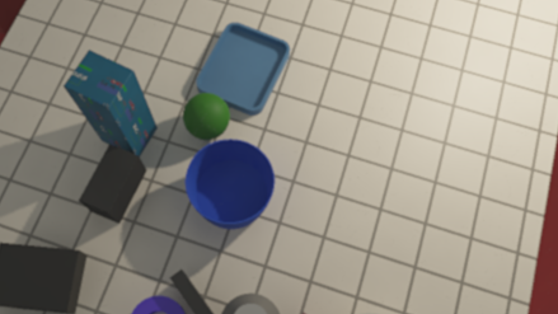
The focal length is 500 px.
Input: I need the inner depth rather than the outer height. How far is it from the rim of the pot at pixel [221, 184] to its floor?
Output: Roughly 52 mm
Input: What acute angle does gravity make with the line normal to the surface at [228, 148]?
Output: Roughly 84 deg
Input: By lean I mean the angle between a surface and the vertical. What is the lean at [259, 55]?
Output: Roughly 90 deg
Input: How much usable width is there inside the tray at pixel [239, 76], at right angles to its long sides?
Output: Roughly 90 mm
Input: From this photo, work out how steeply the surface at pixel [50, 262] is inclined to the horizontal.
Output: Roughly 0 deg
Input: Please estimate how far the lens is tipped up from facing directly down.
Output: Roughly 22 deg
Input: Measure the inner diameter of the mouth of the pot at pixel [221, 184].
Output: Roughly 104 mm
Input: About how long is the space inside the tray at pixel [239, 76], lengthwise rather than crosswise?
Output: Roughly 110 mm
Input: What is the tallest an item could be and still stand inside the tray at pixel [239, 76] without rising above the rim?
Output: Roughly 12 mm
